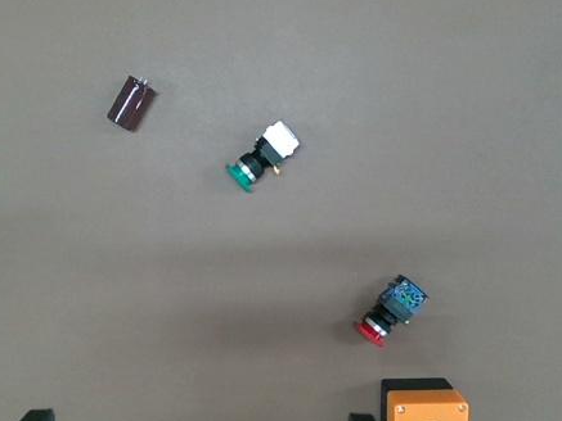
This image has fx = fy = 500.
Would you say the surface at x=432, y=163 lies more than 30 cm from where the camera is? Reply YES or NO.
YES
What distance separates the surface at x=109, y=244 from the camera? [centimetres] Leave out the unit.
55.8
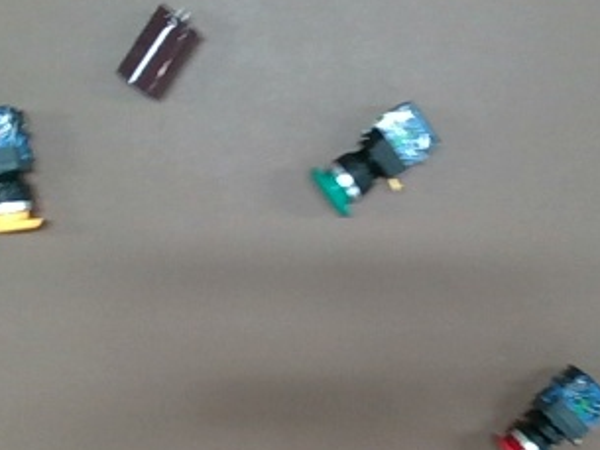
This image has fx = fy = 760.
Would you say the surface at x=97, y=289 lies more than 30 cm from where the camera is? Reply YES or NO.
YES
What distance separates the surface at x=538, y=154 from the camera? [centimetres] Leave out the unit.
51.9
